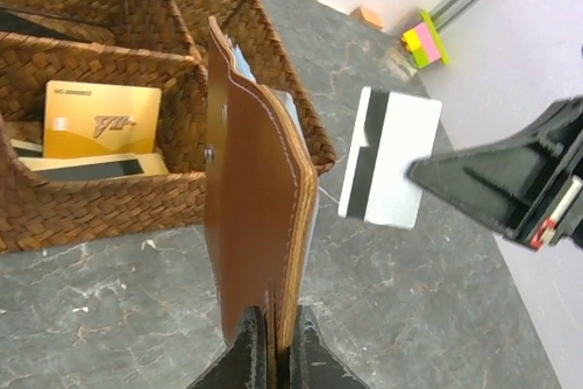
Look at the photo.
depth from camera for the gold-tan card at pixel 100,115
34.5 cm
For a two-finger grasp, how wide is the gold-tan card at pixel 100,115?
4.9 cm
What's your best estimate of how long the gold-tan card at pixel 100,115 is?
7.9 cm
